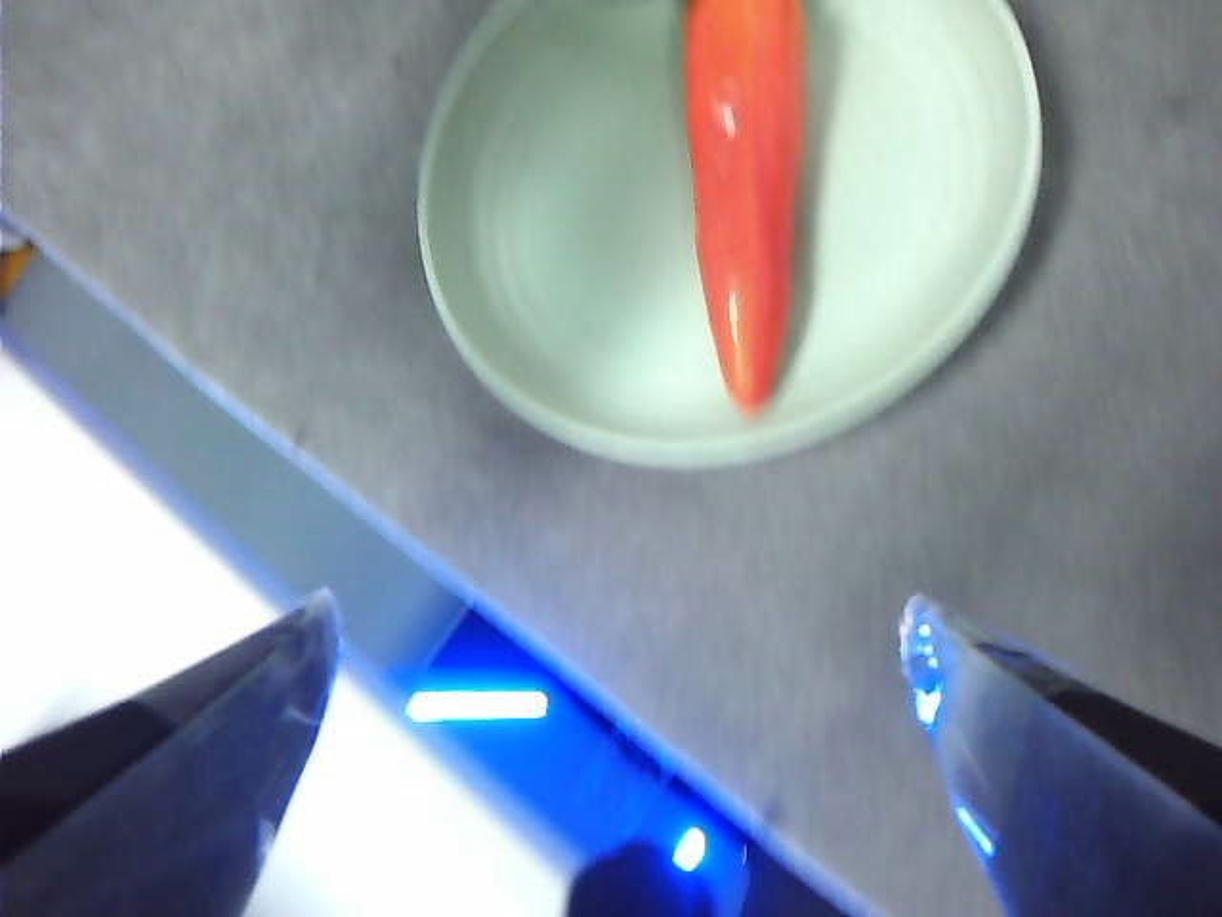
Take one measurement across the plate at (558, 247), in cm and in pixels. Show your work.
Actual size ≈ 19.3 cm
Edges: (421, 234), (1024, 234)
Size in the image = 1024 − 421 = 603 px
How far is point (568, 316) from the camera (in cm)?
30.6
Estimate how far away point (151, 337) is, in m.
0.36
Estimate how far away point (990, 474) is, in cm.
25.8
